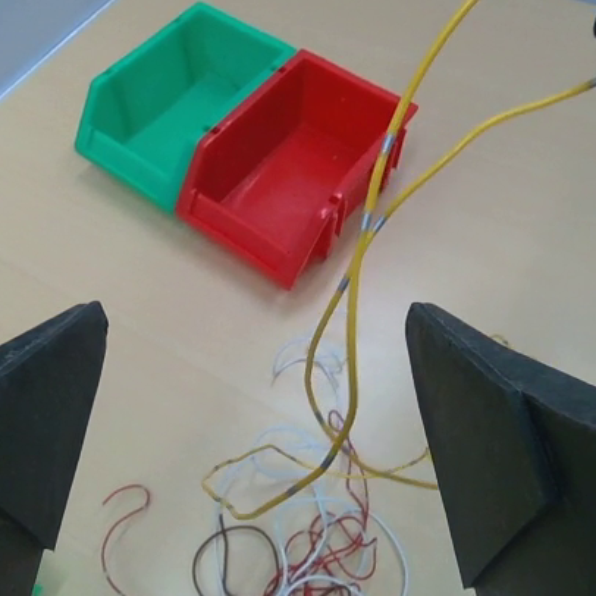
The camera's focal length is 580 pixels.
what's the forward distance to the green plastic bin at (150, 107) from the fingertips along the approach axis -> Roughly 37.1 cm.
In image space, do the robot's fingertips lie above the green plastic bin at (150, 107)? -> No.
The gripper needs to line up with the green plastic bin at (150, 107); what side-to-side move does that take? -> 11.4 cm to the left.
